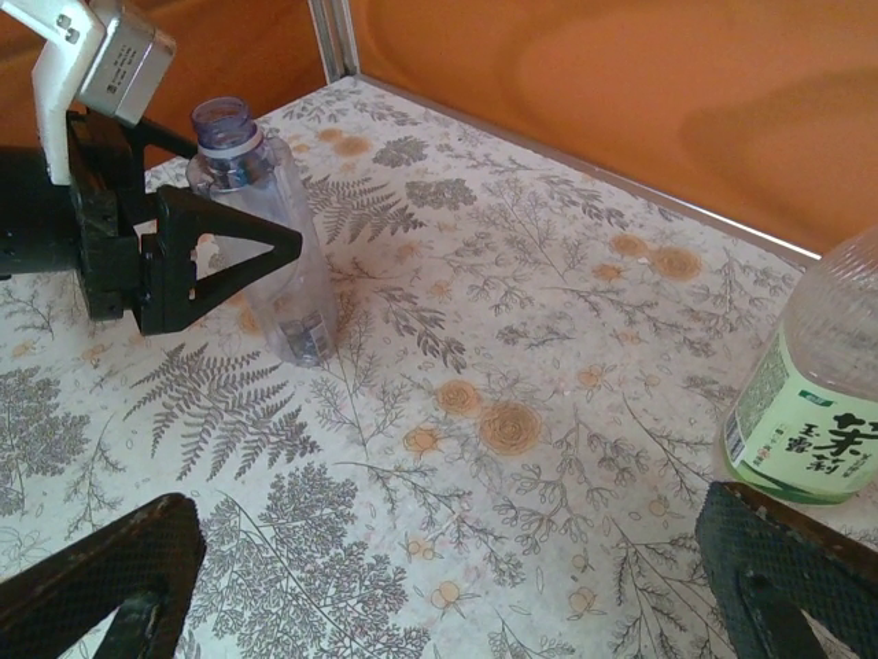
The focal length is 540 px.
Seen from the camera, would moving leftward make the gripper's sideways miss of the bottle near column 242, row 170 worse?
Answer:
no
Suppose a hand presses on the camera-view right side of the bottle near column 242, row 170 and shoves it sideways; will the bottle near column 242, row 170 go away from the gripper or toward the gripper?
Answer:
away from the gripper
